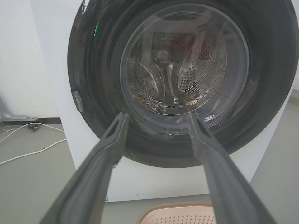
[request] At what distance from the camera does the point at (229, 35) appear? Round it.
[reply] It's 32cm away.
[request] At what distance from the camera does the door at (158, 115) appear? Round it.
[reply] It's 44cm away.
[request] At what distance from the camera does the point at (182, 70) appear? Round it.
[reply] It's 39cm away.
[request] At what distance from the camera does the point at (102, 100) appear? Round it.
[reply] It's 35cm away.
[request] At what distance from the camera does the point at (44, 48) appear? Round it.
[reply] It's 31cm away.
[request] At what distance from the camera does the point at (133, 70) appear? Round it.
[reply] It's 36cm away.
